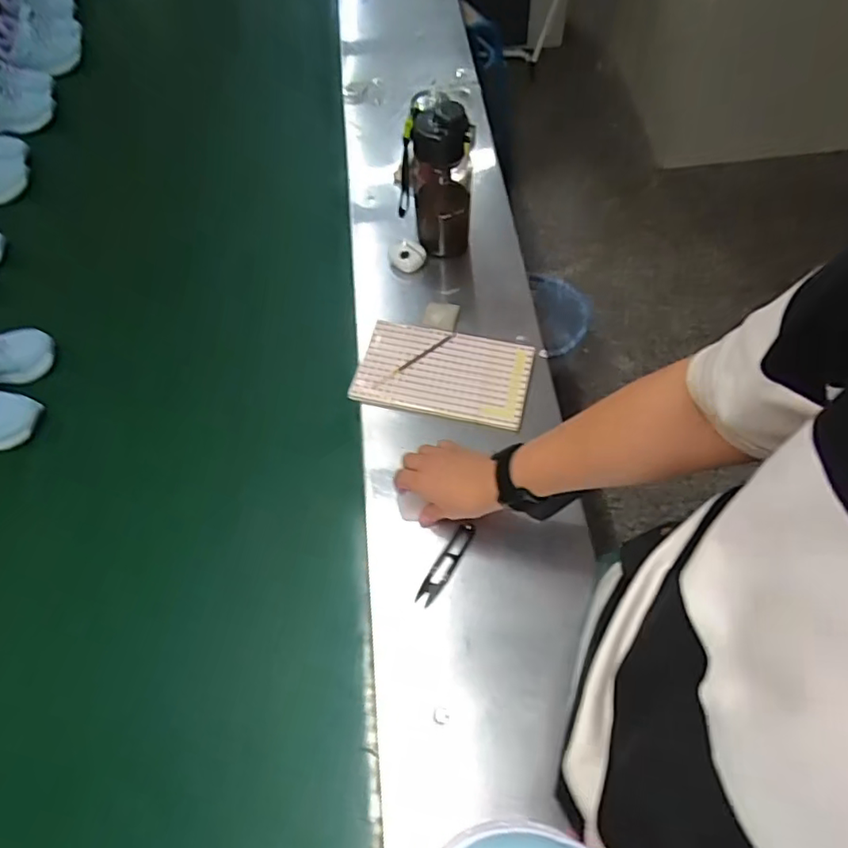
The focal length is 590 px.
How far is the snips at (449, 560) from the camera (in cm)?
63.4
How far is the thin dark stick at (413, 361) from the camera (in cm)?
75.6
